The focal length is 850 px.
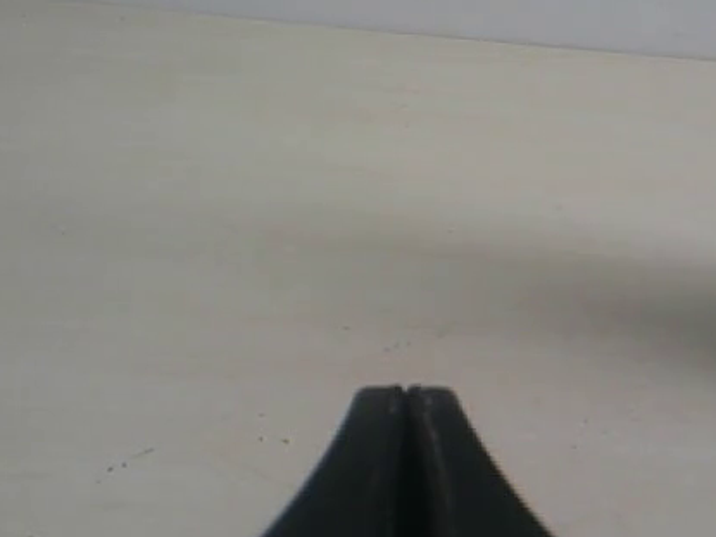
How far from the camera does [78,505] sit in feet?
1.03

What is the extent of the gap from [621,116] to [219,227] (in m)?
0.29

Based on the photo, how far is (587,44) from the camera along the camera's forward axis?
0.65m

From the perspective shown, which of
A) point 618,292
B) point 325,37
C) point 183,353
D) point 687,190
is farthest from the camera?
point 325,37

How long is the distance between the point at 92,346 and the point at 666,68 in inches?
18.50

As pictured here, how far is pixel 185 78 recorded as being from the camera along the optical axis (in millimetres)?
579

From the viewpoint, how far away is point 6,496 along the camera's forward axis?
0.32 m

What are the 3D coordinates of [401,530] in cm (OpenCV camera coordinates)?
(0.5, 3.0, 10.0)

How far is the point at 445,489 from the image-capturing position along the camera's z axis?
89mm

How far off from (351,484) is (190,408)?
27.3cm

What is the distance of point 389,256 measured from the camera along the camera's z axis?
43.5cm

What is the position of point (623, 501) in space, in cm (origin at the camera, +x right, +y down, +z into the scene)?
(10.0, 8.8, 32.2)

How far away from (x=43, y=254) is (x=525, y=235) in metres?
0.24

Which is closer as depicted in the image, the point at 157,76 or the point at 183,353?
the point at 183,353

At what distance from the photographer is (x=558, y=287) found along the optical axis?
16.50 inches

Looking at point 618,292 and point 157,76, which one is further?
point 157,76

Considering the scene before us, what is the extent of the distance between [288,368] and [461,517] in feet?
0.95

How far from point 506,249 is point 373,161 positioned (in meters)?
0.11

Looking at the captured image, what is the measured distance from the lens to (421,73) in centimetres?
60.4

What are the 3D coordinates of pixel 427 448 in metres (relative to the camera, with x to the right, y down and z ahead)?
(0.008, 0.020, 0.098)

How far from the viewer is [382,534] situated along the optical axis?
0.269ft

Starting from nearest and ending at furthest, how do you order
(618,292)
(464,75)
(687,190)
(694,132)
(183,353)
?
(183,353) < (618,292) < (687,190) < (694,132) < (464,75)

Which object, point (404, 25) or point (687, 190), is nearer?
point (687, 190)
